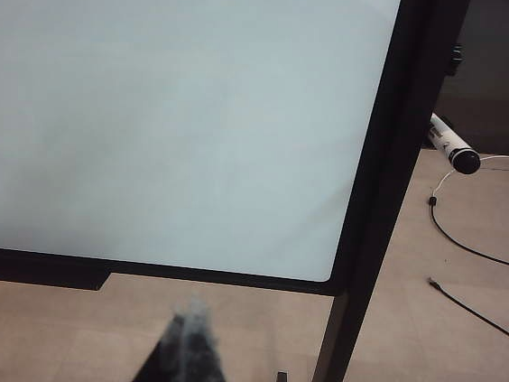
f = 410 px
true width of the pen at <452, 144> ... 15 mm
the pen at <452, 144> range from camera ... 261 mm
